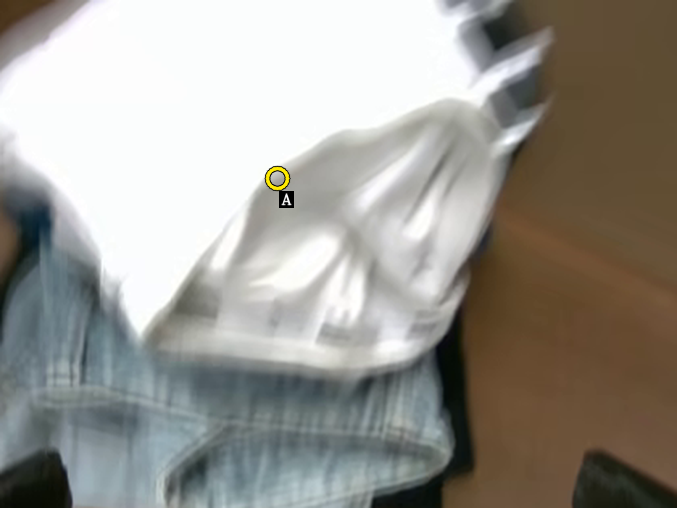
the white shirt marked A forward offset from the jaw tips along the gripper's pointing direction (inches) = 5
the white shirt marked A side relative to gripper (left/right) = left
